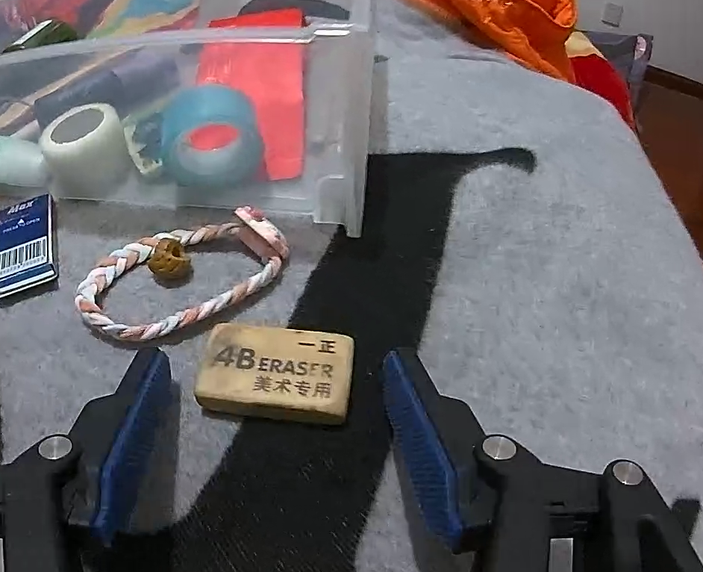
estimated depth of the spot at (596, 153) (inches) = 8
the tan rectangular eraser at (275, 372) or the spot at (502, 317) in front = tan rectangular eraser at (275, 372)
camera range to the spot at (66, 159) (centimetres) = 15
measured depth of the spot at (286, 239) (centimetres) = 16
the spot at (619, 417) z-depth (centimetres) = 12
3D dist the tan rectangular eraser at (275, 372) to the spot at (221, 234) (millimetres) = 60
